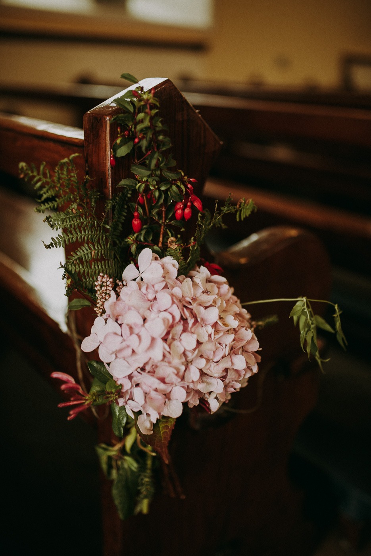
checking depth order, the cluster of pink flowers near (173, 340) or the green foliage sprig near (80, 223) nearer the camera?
Going with the cluster of pink flowers.
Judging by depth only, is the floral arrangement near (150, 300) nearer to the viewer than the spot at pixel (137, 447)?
Yes.
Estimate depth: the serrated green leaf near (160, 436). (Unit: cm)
Around 68.4 centimetres.
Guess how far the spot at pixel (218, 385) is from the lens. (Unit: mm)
645 millimetres, roughly.
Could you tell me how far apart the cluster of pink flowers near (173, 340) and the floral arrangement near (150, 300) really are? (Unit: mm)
Close to 41 millimetres.
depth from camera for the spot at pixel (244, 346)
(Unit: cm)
Around 67.3 centimetres.
